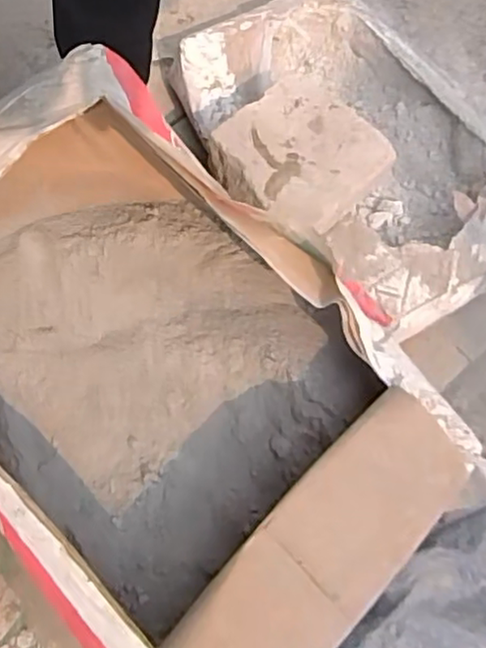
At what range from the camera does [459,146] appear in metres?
1.045

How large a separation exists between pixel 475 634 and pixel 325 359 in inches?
24.25

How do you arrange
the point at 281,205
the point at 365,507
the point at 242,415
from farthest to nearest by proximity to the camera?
1. the point at 281,205
2. the point at 242,415
3. the point at 365,507

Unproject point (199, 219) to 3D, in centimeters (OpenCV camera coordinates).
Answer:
(-4.8, -11.7, 68.7)

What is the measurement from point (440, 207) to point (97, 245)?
0.619 m

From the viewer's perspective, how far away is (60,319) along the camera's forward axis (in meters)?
0.629

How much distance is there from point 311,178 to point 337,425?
36.4 centimetres

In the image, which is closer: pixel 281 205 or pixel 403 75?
pixel 281 205

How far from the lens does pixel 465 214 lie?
3.197ft

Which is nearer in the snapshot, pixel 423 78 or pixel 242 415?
pixel 242 415

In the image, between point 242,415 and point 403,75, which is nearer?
point 242,415

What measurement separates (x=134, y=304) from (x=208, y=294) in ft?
0.261

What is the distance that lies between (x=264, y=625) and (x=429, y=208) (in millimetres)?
726

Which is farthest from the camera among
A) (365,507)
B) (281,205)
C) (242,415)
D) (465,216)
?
(465,216)

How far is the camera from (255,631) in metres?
0.513

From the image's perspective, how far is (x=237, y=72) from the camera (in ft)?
3.269

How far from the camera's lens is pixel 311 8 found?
1.026m

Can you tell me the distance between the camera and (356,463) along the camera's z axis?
1.844ft

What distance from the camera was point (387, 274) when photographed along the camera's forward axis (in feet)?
3.055

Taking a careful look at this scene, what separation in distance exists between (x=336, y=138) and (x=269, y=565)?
57.7 cm

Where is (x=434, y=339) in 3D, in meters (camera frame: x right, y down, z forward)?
(0.280, 0.009, 1.062)

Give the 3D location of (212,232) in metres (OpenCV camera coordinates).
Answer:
(-0.033, -0.101, 0.676)

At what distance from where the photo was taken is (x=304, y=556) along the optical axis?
53.8 centimetres
